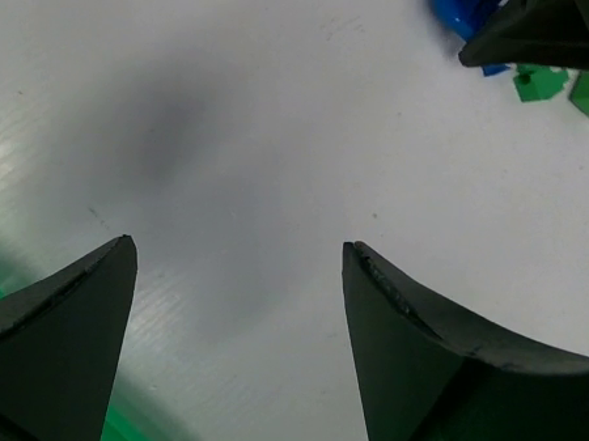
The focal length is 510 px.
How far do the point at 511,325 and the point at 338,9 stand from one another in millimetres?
251

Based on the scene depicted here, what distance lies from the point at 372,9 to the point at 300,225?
0.14m

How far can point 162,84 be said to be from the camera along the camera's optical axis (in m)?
0.25

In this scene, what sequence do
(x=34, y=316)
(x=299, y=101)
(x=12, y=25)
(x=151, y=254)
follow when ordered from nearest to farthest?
(x=34, y=316), (x=12, y=25), (x=151, y=254), (x=299, y=101)

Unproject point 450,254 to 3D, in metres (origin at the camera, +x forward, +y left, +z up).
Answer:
(0.348, -0.103, -0.022)

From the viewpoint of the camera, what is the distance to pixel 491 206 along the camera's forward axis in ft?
1.18

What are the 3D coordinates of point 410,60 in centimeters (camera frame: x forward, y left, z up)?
(31.7, -7.1, 9.9)

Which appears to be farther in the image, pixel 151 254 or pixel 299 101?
pixel 299 101

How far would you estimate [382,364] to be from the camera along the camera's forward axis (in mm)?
108

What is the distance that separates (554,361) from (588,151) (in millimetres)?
382

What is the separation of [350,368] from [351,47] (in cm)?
19.4

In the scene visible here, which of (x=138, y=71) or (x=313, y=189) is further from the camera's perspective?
(x=313, y=189)

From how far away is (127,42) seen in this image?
243 mm

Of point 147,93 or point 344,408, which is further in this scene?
point 344,408

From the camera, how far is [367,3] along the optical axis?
0.30 metres

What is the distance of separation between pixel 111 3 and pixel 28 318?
200 mm

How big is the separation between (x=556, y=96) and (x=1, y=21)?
35.7 cm

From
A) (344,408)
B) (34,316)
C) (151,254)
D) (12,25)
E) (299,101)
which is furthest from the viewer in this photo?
(344,408)

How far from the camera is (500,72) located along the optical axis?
33.8cm

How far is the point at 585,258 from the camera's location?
1.334 ft

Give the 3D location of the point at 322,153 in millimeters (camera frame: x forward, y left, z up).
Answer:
(298, -16, 39)

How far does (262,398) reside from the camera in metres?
0.30

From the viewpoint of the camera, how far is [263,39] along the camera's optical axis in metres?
0.27
